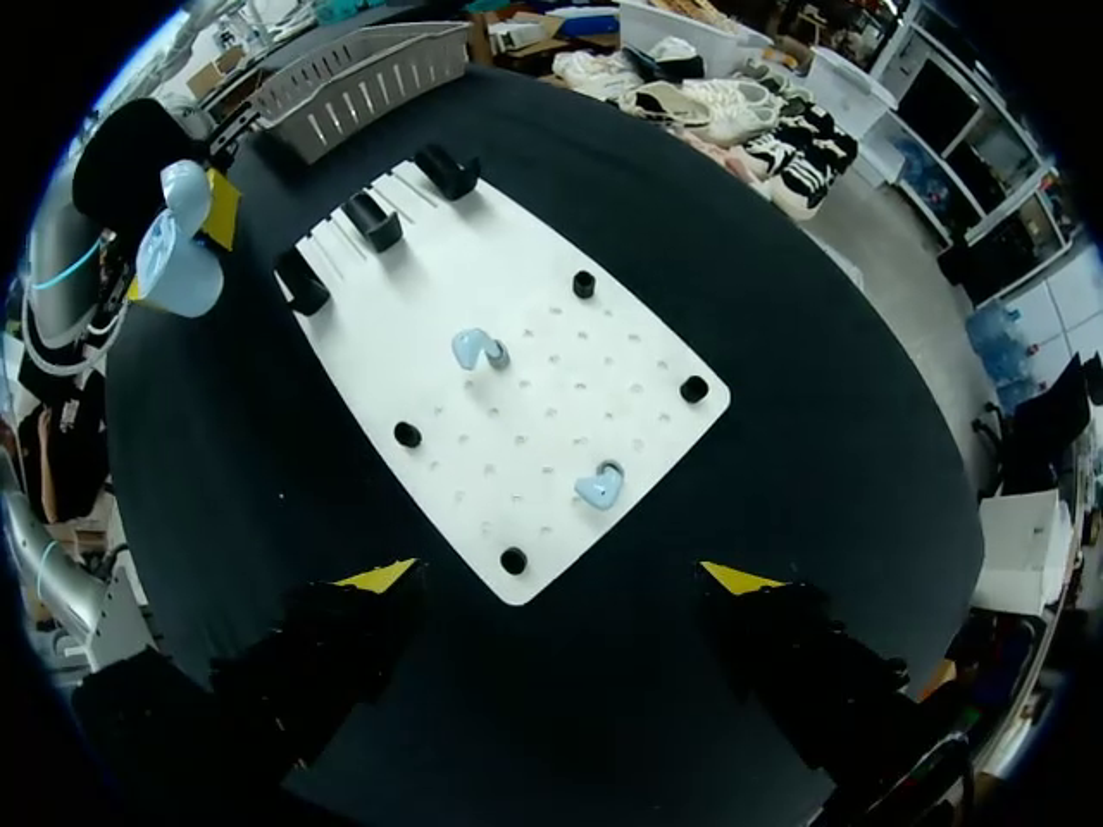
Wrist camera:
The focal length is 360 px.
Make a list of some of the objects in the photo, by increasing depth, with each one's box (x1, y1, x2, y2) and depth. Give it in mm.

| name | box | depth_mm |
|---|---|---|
| light blue plastic peg | [574, 462, 624, 510] | 138 |
| light blue plastic peg | [452, 329, 510, 370] | 149 |
| black plastic holder | [343, 191, 403, 253] | 168 |
| black cylindrical peg | [679, 376, 708, 405] | 169 |
| black plastic holder | [276, 248, 331, 315] | 169 |
| black plastic holder | [414, 143, 481, 202] | 176 |
| white pegboard | [296, 162, 731, 605] | 179 |
| black cylindrical peg | [572, 270, 596, 300] | 184 |
| black sneaker | [770, 141, 838, 221] | 452 |

